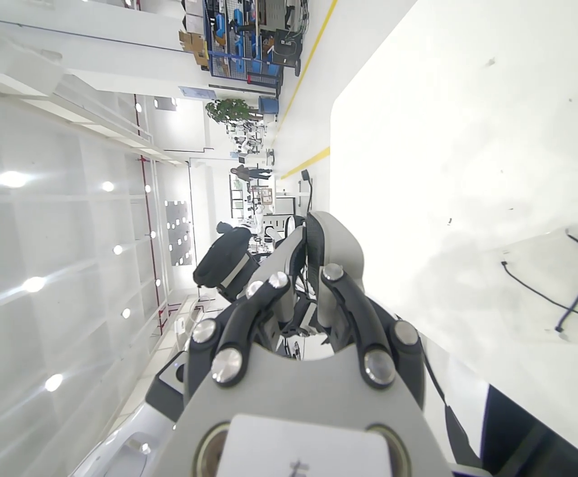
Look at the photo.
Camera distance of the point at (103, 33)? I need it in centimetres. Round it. 376 cm
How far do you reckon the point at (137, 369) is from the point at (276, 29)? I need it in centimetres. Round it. 774 cm
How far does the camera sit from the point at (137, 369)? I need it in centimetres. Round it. 493 cm
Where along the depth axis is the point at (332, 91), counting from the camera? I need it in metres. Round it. 2.30 m
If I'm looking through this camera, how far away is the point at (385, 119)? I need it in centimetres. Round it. 44 cm
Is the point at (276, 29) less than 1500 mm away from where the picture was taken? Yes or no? no
